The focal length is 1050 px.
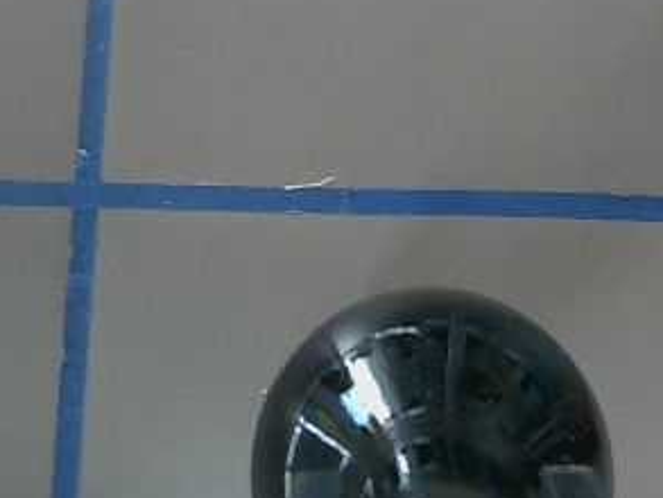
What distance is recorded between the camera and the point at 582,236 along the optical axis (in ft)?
1.281

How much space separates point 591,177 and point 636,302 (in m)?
0.049

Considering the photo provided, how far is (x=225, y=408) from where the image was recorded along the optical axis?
39.8 cm

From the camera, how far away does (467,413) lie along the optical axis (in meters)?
0.187

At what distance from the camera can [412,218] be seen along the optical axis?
39.5cm

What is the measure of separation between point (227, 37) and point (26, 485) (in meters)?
0.184

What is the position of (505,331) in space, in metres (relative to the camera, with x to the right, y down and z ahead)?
(0.034, 0.016, 0.207)

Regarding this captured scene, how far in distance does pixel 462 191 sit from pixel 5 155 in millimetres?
176

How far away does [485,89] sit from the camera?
0.394 meters

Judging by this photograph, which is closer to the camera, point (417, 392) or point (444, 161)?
point (417, 392)

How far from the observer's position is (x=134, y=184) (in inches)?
15.83

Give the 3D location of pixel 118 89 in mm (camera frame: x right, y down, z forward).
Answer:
(-82, -62, 403)

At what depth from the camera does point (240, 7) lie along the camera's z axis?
400 millimetres

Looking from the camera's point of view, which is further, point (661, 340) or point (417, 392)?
point (661, 340)

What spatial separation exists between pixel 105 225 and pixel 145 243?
0.056 feet

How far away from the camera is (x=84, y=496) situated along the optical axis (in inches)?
15.81

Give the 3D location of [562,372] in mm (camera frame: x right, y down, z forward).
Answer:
(45, 24, 205)

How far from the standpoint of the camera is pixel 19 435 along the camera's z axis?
1.324ft

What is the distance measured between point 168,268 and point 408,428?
233 millimetres

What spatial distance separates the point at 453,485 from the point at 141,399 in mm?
269
